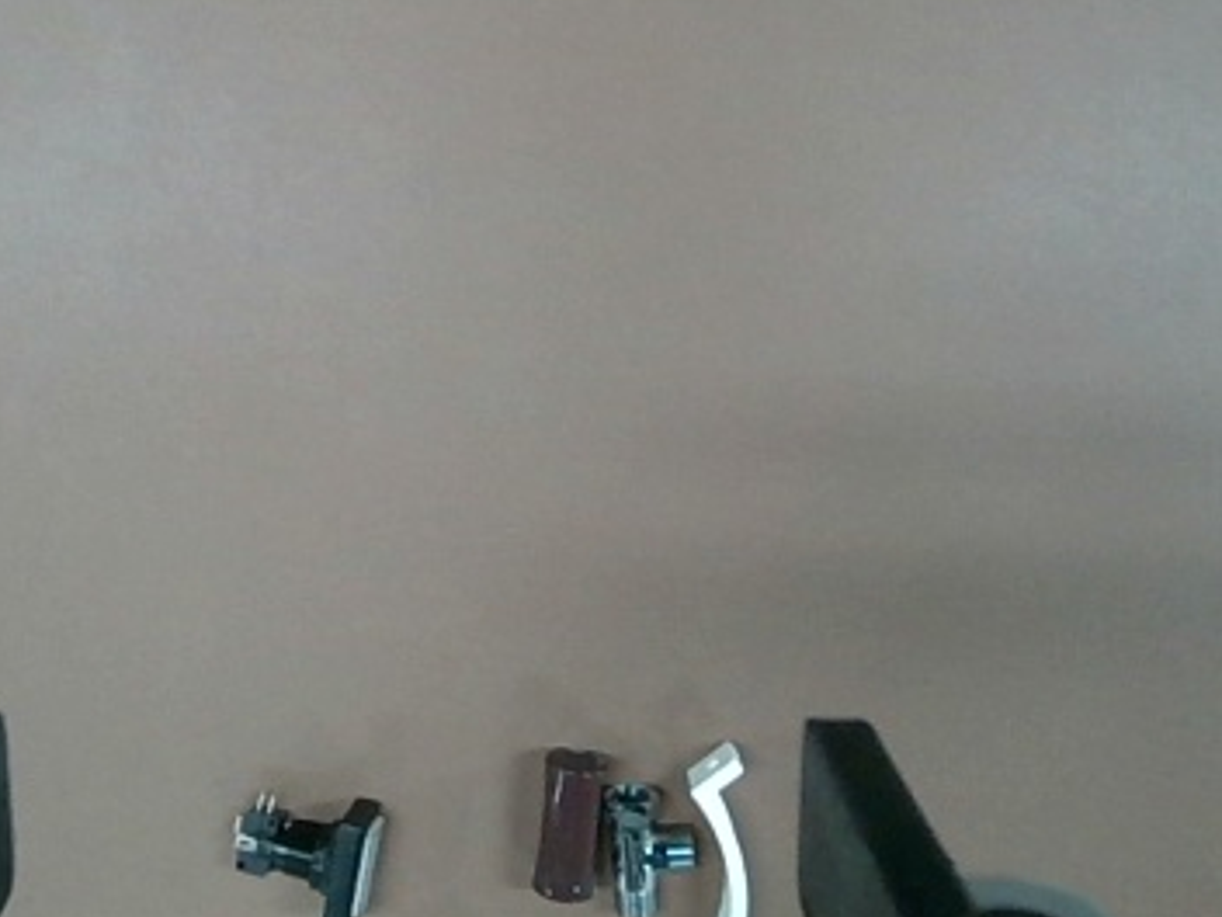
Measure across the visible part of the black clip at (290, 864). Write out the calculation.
True size ≈ 6.6 cm
Endpoints: (232, 862), (375, 867)
Size in pixels = sqrt((375 - 232)^2 + (867 - 862)^2) = 143 px
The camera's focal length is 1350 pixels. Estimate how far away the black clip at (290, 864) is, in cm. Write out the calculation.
Distance from the camera = focal length * true size / size in pixels = 1350 * 6.6 / 143 = 62.3 cm
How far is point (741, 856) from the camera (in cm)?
63.0
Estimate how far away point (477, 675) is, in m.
0.629
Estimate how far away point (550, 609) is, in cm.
62.8
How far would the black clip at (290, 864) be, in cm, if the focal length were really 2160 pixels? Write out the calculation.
Distance from the camera = focal length * true size / size in pixels = 2160 * 6.6 / 143 = 99.7 cm
